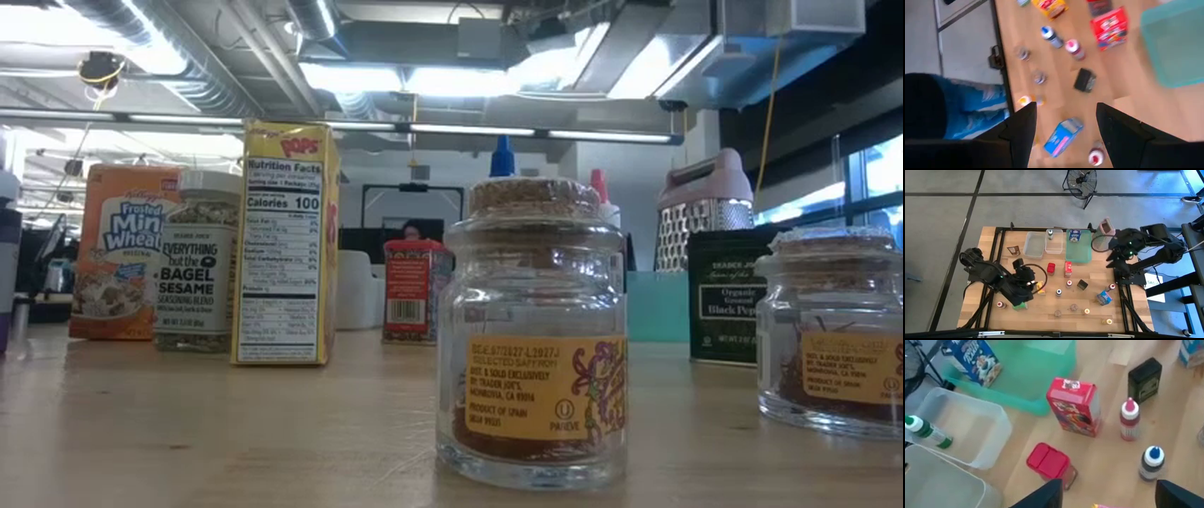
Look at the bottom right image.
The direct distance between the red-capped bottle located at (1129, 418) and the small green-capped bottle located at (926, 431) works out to 15.1 inches.
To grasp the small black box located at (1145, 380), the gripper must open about 2.9 inches.
